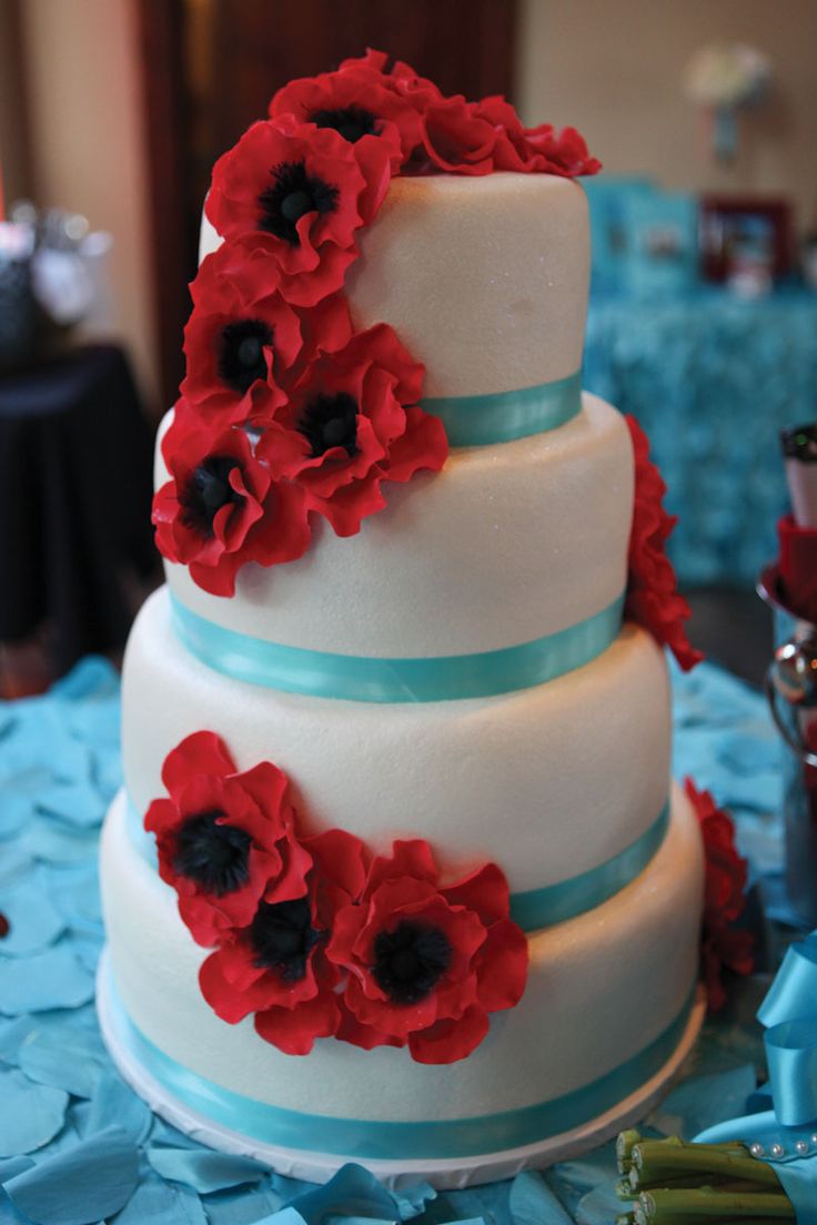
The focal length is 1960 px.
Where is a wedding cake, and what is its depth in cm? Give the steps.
Pixel: (399, 669)
Endpoints: (399, 69), (406, 1175)
Span in pixels = sqrt((406 - 399)**2 + (1175 - 69)**2) = 1106 px
Physical span ~ 54.6 cm
Depth = focal length * physical span / span in pixels = 1960 * 54.6 / 1106 = 96.8 cm
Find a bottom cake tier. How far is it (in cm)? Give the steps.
Pixel: (392, 1097)
Endpoints: (113, 1053), (696, 1024)
Span in pixels = sqrt((696 - 113)**2 + (1053 - 1024)**2) = 584 px
Physical span ~ 30.3 cm
Depth = focal length * physical span / span in pixels = 1960 * 30.3 / 584 = 101.7 cm
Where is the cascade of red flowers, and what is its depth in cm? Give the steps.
Pixel: (304, 322)
Endpoints: (209, 590), (406, 66)
Span in pixels = sqrt((406 - 209)**2 + (590 - 66)**2) = 560 px
Physical span ~ 26.7 cm
Depth = focal length * physical span / span in pixels = 1960 * 26.7 / 560 = 93.5 cm
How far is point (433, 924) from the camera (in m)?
0.94
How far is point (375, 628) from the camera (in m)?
0.95
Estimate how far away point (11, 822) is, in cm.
131.4
